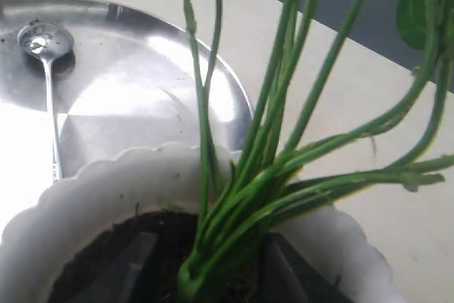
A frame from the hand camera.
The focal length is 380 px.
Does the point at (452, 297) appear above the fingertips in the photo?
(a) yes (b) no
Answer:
b
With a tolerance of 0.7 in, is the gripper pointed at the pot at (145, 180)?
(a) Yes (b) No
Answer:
b
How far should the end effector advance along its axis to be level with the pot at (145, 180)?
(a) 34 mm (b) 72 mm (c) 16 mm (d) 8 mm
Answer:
a
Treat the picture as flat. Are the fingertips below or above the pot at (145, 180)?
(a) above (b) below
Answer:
b
